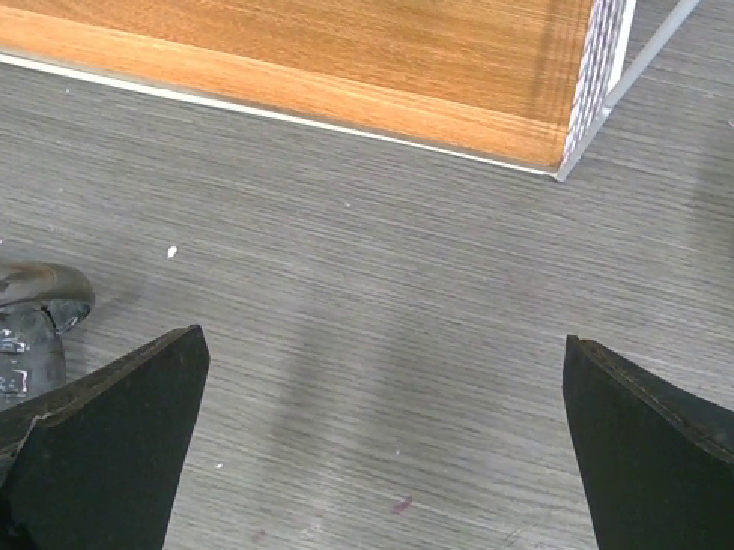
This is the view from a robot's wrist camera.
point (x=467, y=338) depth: 11.3 in
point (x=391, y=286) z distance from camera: 11.5 in
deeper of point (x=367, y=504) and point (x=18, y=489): point (x=367, y=504)
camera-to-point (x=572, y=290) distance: 11.3 in
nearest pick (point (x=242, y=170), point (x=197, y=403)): point (x=197, y=403)
